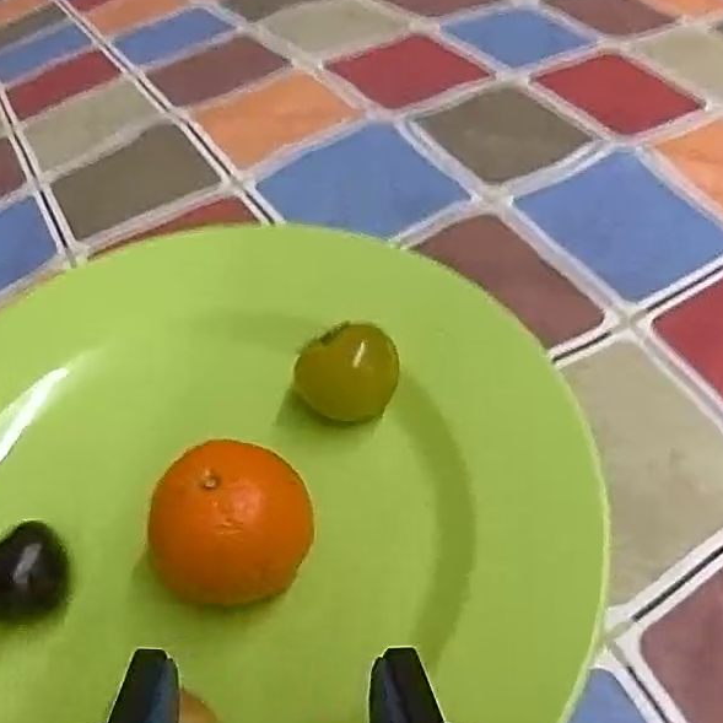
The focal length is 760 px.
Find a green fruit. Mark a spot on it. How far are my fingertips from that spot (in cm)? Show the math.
Where the fingertips would meet: pixel (281, 675), depth ≈ 12.9 cm
Green fruit: pixel (347, 371), depth ≈ 20.0 cm
Ahead = object depth - fingertip depth = 20.0 - 12.9 = 7.1 cm
Right of the fingertips ≈ 1.8 cm
Down from the fingertips ≈ -6.2 cm
Total distance = sqrt(ahead^2 + right^2 + down^2) = sqrt(7.1^2 + 1.8^2 + (-6.2)^2) = 9.6 cm
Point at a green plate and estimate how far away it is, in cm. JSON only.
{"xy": [463, 527], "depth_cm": 18.6}
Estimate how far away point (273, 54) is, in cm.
37.2
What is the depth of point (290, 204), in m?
0.29
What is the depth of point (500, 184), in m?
0.27
